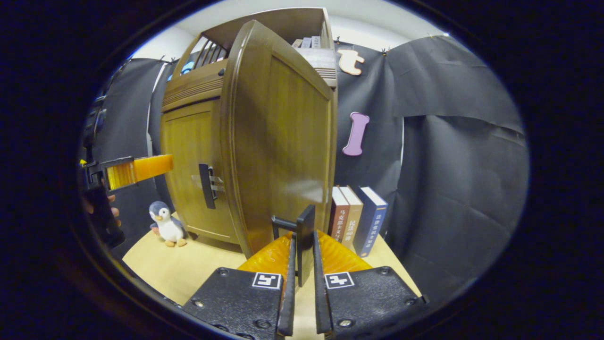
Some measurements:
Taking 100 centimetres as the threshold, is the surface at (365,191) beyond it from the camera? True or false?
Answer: false
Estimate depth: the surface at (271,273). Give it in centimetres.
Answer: 7.1
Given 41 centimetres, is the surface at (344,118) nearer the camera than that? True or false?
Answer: false
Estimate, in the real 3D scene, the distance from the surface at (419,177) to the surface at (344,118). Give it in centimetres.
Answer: 62.5
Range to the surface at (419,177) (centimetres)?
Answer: 67.3
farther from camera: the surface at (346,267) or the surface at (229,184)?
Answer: surface at (229,184)
